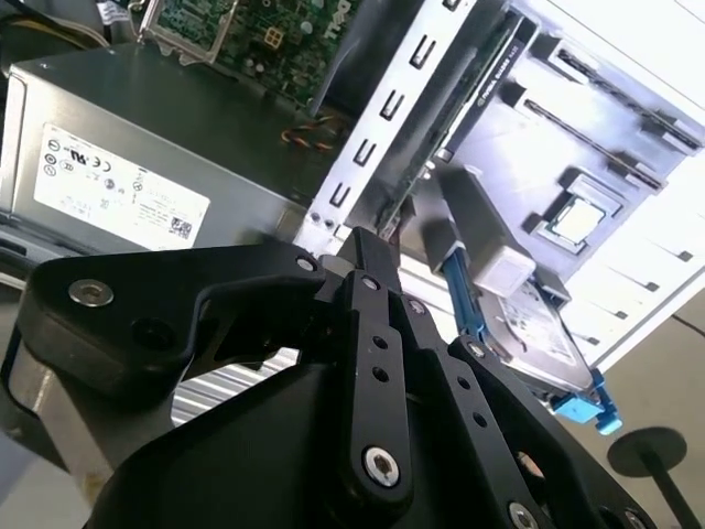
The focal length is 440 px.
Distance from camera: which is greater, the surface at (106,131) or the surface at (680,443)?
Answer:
surface at (680,443)
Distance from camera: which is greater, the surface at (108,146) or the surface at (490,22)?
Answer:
surface at (490,22)
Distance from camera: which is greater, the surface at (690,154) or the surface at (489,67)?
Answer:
surface at (690,154)
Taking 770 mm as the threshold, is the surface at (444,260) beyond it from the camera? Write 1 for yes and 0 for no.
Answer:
0
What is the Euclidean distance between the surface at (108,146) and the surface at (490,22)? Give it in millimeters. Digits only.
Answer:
239
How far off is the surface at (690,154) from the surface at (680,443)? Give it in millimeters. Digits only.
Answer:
2038
